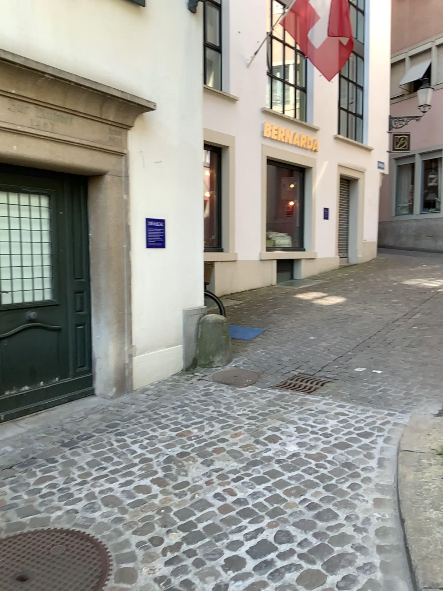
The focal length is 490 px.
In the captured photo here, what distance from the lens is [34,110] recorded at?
139 inches

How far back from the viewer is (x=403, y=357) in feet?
16.4

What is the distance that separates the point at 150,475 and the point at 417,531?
57.6 inches

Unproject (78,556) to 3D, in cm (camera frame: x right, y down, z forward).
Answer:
(-63, 116, 218)

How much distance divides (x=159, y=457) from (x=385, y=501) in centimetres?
137

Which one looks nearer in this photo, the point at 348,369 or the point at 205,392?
the point at 205,392

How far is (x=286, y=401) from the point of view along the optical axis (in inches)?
161

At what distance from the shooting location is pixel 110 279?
431 cm

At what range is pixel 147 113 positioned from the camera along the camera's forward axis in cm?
449

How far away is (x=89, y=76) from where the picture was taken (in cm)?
382

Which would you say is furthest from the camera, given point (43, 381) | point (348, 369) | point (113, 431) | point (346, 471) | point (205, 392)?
point (348, 369)

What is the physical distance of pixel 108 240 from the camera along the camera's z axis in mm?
4262

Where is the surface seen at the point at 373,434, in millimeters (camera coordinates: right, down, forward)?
(1013, 938, 3309)

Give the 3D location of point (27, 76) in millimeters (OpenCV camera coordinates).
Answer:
(-1353, -1511, 3436)

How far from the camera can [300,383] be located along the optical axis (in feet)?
14.8

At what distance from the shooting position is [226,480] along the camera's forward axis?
2.79 metres

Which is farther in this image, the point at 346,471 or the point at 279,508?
the point at 346,471

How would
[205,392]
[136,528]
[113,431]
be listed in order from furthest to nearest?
[205,392] → [113,431] → [136,528]

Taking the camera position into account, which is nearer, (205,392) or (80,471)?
(80,471)

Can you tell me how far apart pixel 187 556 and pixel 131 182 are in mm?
3198

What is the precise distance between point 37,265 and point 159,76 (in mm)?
2154

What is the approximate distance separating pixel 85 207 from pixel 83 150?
55cm

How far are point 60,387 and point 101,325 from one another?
626 millimetres
